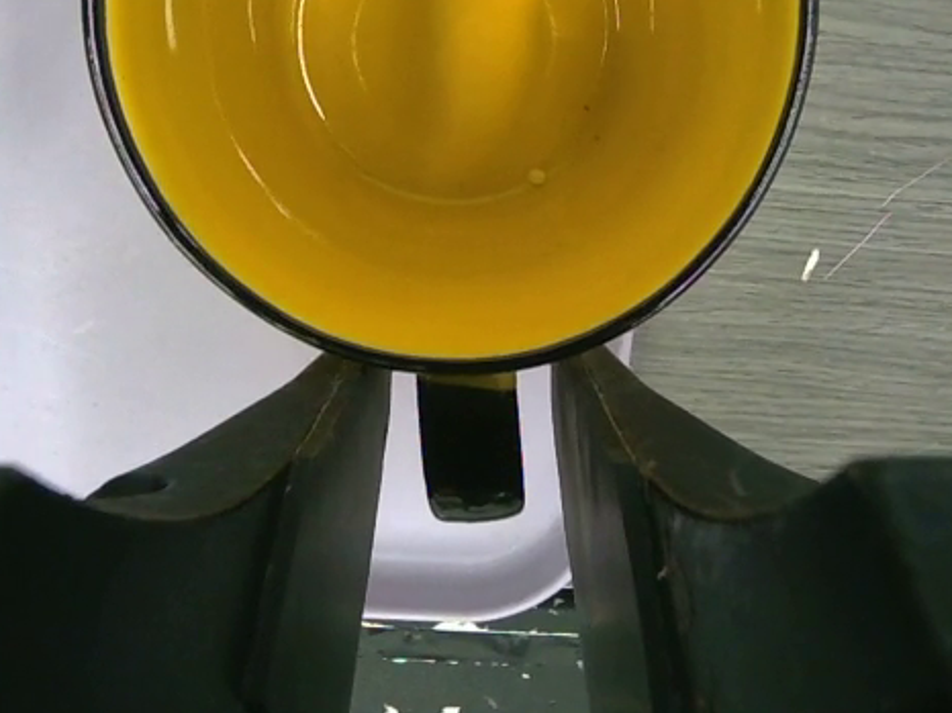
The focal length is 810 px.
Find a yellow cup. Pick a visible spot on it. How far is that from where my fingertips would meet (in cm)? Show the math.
Where the fingertips would meet: at (469, 340), depth ≈ 14.9 cm
Yellow cup: at (448, 21), depth ≈ 14.9 cm
Forward = object depth − fingertip depth = 14.9 − 14.9 = 0.0 cm
Right of the fingertips ≈ -0.4 cm
Down from the fingertips ≈ -5.9 cm
Straight-line distance = √(forward² + right² + down²) = √(0.0² + (-0.4)² + (-5.9)²) = 5.9 cm
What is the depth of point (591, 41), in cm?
14.8
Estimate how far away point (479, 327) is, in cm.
11.6
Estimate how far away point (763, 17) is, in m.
0.112
